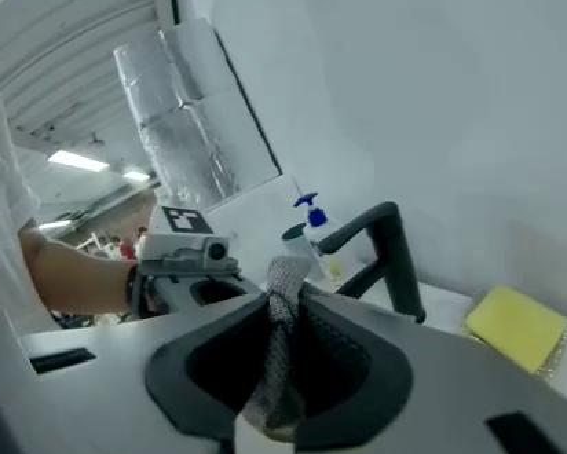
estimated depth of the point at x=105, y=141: 246.0 centimeters
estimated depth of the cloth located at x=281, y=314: 10.5 centimeters
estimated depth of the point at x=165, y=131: 55.6 centimeters
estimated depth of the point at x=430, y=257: 30.1 centimeters
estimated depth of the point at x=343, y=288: 23.0 centimeters
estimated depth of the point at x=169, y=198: 60.0 centimeters
